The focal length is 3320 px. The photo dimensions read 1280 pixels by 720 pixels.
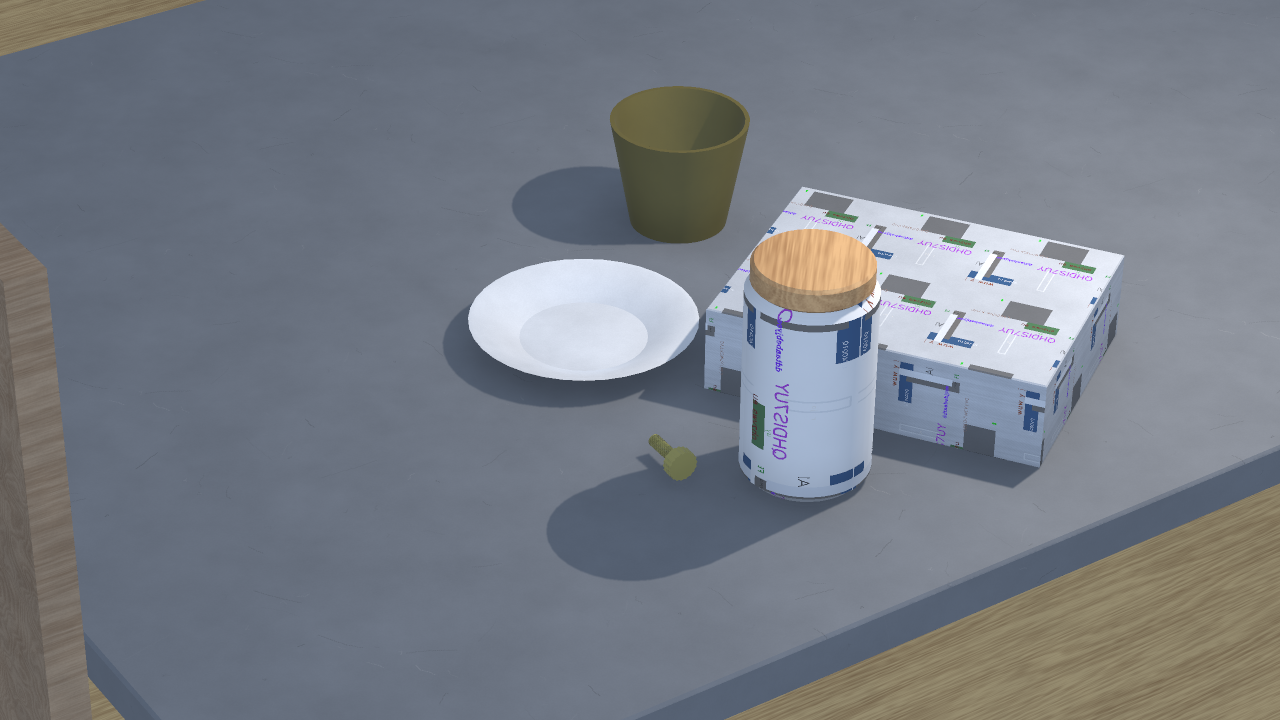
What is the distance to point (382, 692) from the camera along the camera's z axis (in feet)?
5.85

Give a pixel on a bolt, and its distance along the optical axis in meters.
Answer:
[674,458], 1.943 meters

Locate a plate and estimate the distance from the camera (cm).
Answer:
[583, 319], 209.6 cm

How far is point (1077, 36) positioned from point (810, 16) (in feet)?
0.65

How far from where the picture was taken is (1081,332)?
1994mm

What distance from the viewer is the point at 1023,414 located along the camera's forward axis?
6.406 ft

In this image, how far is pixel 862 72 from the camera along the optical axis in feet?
7.85

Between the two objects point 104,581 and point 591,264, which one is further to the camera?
point 591,264

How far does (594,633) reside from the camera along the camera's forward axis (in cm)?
182.8

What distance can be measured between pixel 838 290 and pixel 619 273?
0.960 ft

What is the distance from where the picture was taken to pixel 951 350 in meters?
1.97

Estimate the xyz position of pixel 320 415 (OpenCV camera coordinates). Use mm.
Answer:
(-193, 34, 2008)

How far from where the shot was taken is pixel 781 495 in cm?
193.0

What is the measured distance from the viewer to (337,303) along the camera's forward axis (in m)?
2.12

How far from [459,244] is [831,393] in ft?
1.25

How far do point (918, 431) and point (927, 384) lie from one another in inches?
1.37

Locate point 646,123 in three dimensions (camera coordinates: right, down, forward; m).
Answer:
(0.004, -0.157, 2.210)

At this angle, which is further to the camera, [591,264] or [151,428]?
[591,264]

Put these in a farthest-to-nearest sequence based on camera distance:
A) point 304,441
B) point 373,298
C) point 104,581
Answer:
1. point 373,298
2. point 304,441
3. point 104,581
